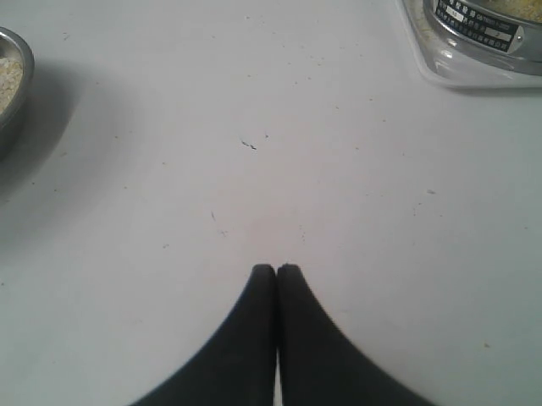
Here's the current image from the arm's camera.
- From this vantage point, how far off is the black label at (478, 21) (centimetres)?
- About 34.9 cm
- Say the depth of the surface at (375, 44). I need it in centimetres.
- About 40.6 cm
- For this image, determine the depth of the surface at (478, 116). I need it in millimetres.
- About 332 mm
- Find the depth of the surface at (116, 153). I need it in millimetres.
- About 317 mm
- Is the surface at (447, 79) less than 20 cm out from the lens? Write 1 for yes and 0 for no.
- 0
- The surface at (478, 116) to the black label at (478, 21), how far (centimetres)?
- About 8.4 cm
